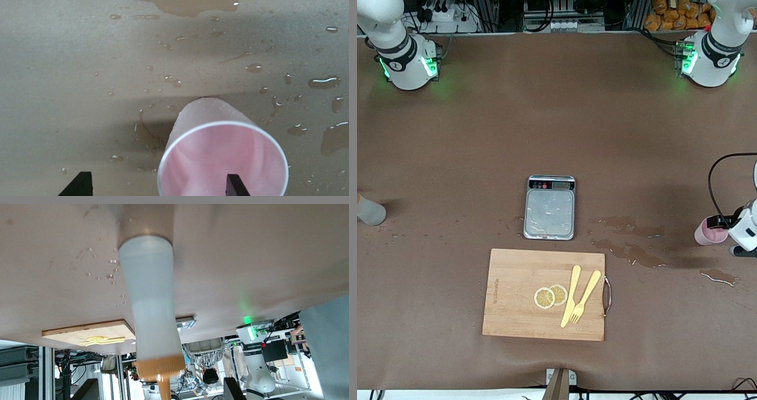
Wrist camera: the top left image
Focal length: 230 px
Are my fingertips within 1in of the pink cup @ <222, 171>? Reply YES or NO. NO
